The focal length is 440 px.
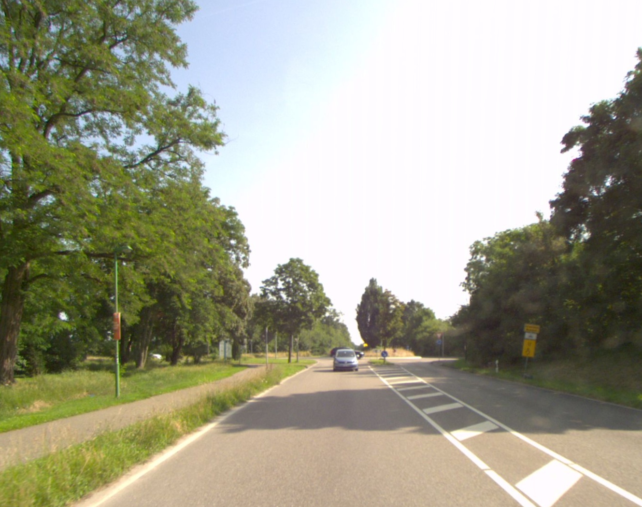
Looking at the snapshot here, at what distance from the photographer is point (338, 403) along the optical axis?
41.8 ft

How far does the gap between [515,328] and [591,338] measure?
8.01m

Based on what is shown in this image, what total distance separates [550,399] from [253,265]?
29.3m

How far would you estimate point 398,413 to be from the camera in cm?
1045

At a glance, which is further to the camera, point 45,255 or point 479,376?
point 479,376

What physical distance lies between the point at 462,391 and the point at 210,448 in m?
11.4

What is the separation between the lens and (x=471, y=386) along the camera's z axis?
17954 millimetres

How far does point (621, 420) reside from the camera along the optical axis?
365 inches

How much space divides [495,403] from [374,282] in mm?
54971

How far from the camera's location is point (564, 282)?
26.5m

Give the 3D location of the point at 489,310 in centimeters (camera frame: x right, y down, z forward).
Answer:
(1349, 450, 3438)

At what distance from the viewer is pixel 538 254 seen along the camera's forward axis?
28582 mm

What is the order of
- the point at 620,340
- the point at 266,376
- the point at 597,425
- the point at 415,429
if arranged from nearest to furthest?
the point at 415,429, the point at 597,425, the point at 266,376, the point at 620,340

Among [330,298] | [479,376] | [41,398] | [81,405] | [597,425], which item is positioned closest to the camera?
[597,425]

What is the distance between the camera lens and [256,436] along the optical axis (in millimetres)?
8255

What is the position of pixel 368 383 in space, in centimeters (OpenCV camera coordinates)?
(229, 606, 1995)

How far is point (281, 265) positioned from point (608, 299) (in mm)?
27239

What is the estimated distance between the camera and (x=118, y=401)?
13506 millimetres

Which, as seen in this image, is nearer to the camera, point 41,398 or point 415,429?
point 415,429

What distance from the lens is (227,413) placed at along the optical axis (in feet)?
36.7

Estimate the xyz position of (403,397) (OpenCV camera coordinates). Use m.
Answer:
(2.79, 4.74, 13.93)

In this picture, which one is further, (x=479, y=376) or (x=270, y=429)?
(x=479, y=376)

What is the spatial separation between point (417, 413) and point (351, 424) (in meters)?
2.24
